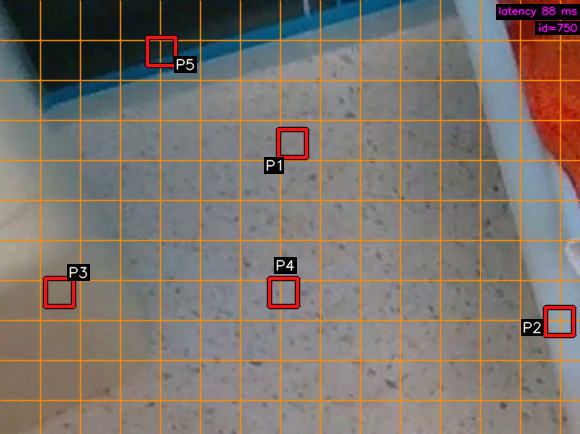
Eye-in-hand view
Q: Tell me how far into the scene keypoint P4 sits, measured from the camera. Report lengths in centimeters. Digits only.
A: 37.8
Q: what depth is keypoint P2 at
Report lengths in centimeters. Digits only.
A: 24.8
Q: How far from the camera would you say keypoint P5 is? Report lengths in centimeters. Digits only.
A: 46.9
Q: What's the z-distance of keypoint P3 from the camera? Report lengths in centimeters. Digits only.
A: 27.8
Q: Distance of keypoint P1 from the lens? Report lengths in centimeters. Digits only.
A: 42.0
